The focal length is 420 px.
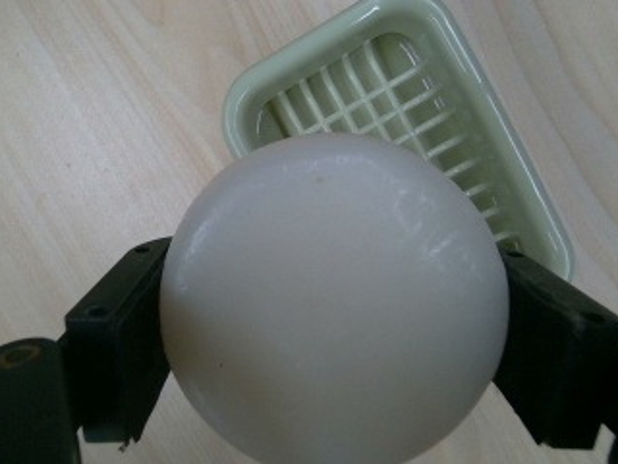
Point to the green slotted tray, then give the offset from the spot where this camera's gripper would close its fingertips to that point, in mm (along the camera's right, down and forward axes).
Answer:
(489, 153), offset (60, -33, 34)

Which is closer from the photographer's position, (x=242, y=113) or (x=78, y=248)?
(x=242, y=113)

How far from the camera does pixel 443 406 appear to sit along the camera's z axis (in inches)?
3.07

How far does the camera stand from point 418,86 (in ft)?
0.52

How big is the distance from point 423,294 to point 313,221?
2.3 centimetres

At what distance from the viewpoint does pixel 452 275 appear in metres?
0.07

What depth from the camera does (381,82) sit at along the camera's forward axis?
0.517 feet

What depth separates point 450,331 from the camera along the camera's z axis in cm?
7.5

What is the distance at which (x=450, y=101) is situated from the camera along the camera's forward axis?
148mm

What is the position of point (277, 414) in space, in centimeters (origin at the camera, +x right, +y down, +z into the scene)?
(-0.6, 3.3, 7.6)

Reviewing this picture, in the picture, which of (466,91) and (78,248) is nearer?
(466,91)

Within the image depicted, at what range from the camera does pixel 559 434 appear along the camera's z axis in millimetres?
72

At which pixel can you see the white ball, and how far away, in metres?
[335, 298], 0.073 metres

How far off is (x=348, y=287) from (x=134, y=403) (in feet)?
0.14

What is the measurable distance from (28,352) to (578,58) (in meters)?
0.20

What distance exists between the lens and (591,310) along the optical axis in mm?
70

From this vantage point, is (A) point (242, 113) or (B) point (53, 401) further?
(A) point (242, 113)

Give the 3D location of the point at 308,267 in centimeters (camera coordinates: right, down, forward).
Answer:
(0.0, 0.6, 7.2)

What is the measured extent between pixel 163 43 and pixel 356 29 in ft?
0.27
